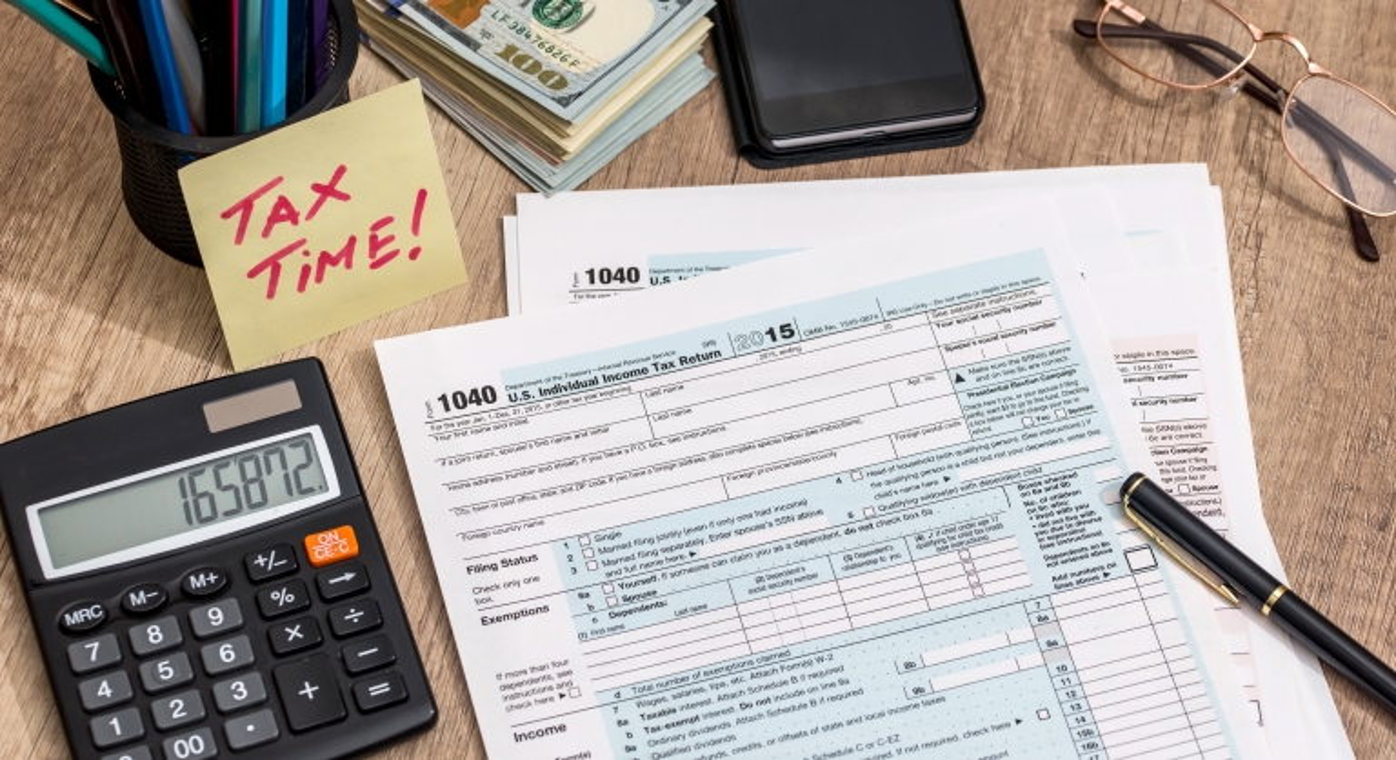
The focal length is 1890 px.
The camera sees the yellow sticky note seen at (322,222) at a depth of 554 mm.
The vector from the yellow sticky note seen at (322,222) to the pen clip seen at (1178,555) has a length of 272 mm.
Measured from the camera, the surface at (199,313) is 577 mm away.
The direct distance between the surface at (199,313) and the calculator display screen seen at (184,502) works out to 68 mm.
